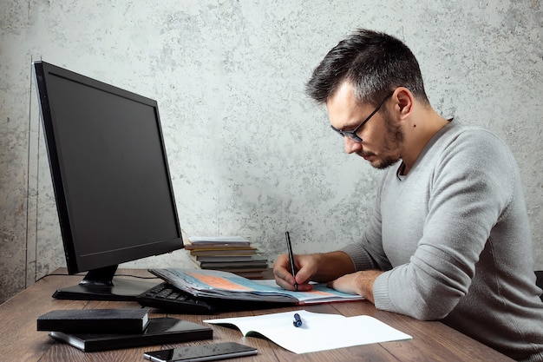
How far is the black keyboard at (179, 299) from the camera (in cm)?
143.8
